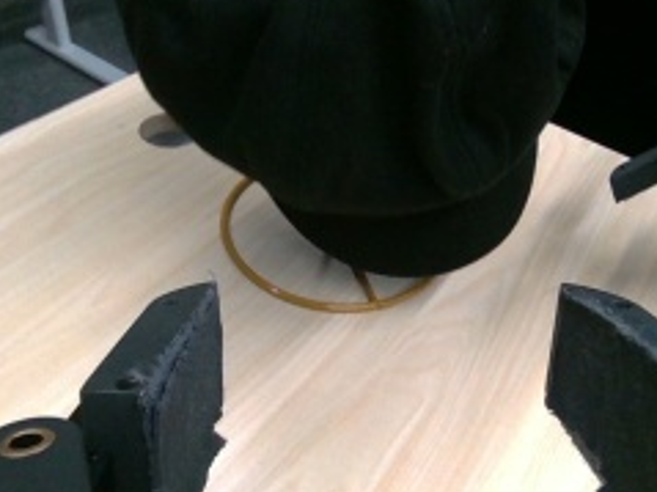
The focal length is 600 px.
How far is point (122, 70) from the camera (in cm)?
176.5
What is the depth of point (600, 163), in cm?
51.8
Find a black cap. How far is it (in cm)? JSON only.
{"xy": [361, 75], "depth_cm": 23.1}
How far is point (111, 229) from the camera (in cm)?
40.4
